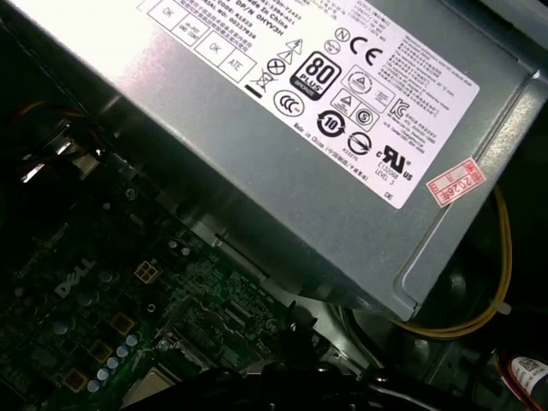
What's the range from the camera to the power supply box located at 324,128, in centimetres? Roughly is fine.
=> ~8 centimetres.
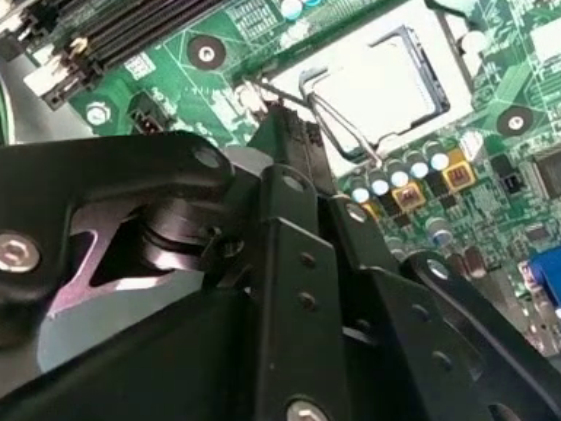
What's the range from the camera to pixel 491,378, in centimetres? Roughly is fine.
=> ~10 centimetres.
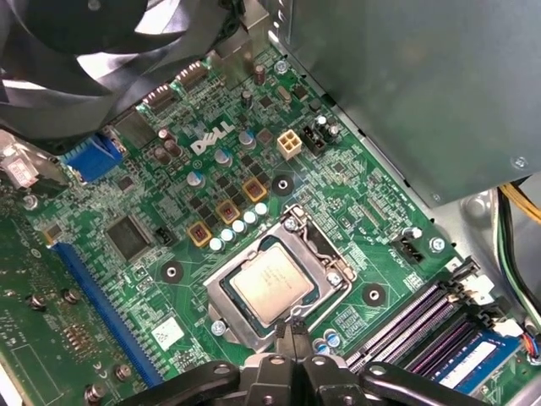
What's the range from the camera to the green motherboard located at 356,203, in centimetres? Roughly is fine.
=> ~18 centimetres.
